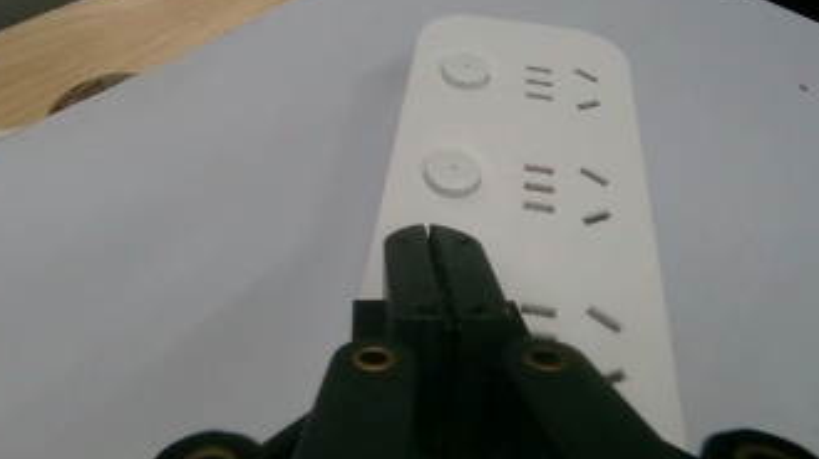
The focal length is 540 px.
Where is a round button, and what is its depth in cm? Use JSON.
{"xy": [450, 167], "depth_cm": 13.6}
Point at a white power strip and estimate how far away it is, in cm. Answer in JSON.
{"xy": [517, 162], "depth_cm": 14.1}
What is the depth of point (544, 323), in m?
0.11
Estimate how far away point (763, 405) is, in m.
0.14
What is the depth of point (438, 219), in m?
0.13
